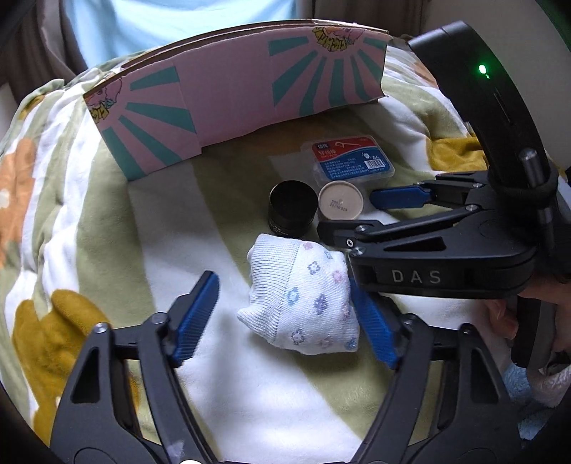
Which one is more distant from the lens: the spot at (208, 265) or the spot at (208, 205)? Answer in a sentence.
Between the spot at (208, 205) and the spot at (208, 265), the one that lies farther from the camera is the spot at (208, 205).

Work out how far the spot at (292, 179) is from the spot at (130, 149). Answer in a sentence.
The 3D distance between the spot at (292, 179) and the spot at (130, 149) comes to 15.4 cm.

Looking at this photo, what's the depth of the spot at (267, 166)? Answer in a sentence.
In camera coordinates, the spot at (267, 166) has a depth of 20.4 cm.

